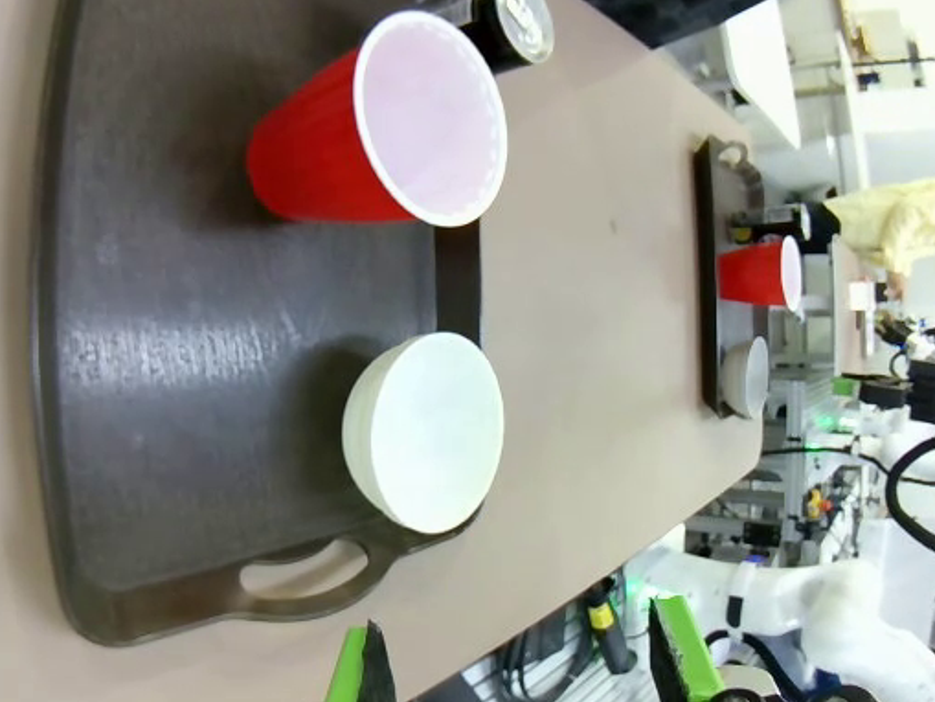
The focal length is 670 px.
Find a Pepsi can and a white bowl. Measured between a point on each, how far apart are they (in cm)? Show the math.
Pepsi can: at (511, 22), depth ≈ 40.5 cm
White bowl: at (425, 432), depth ≈ 38.1 cm
Gap across the image ≈ 27.8 cm
Depth gap = 40.5 - 38.1 = 2.4 cm
Distance = √(gap across the image² + depth gap²) = √(27.8² + 2.4²) = 27.9 cm
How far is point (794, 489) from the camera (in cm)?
242.2
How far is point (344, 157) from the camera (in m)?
0.262
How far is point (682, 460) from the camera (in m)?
0.841
